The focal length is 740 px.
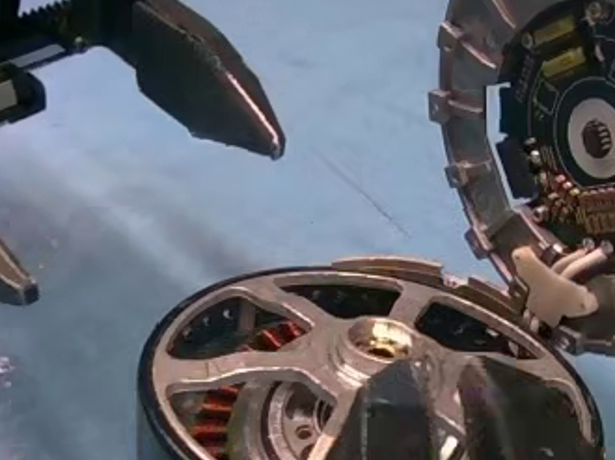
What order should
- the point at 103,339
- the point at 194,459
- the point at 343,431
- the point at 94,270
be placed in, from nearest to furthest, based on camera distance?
the point at 343,431 → the point at 194,459 → the point at 103,339 → the point at 94,270

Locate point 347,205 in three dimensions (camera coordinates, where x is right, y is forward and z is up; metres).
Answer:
(0.014, 0.267, 0.008)

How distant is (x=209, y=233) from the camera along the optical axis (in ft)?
0.861

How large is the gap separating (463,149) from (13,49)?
0.400 ft

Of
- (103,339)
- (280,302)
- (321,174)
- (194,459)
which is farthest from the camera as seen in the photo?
(321,174)

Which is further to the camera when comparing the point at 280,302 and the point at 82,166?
the point at 82,166

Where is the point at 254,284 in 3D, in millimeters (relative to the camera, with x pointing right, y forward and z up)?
(-11, 156, -12)

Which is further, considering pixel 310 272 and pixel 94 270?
pixel 94 270

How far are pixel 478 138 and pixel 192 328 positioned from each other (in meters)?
0.080

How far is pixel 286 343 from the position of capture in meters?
0.134

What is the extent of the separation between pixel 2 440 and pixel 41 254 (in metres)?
0.079

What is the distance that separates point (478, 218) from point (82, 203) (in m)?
0.164

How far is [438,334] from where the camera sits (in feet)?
0.482

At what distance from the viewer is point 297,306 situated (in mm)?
141

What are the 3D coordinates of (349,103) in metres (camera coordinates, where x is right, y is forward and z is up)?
(0.018, 0.324, 0.054)

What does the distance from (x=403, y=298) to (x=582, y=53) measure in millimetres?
59

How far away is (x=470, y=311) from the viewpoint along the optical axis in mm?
156

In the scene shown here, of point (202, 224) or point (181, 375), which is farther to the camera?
point (202, 224)

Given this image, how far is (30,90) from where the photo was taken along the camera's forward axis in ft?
0.692

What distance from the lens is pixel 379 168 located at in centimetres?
28.3

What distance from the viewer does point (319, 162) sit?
0.290 m

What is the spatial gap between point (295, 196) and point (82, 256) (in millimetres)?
77

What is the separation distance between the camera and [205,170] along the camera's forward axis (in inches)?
11.58
